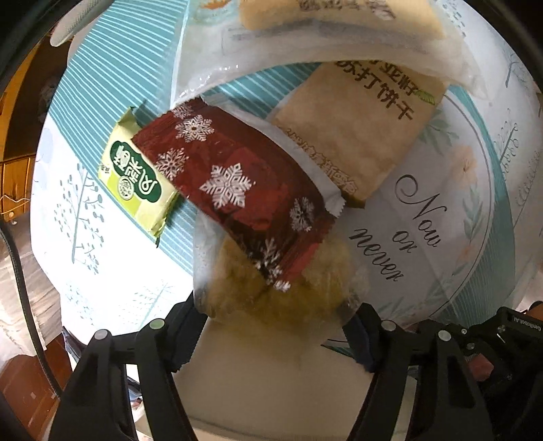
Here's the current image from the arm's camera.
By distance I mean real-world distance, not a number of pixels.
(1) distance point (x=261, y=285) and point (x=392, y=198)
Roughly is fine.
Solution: 0.09 meters
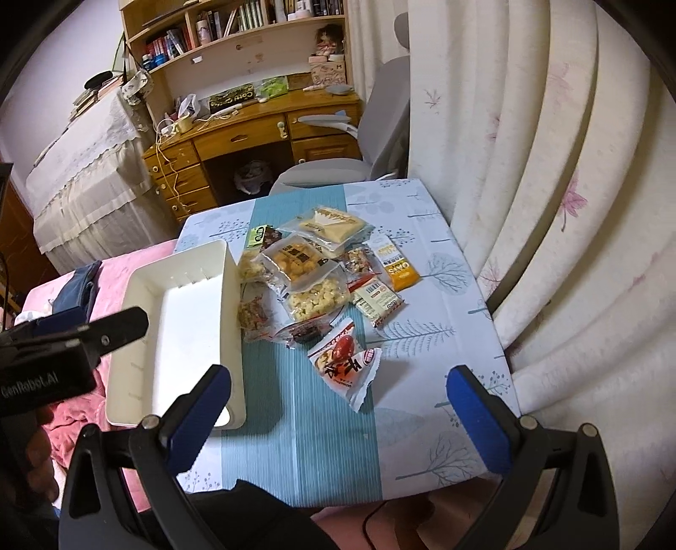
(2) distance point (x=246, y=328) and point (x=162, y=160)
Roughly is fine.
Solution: 1.26 meters
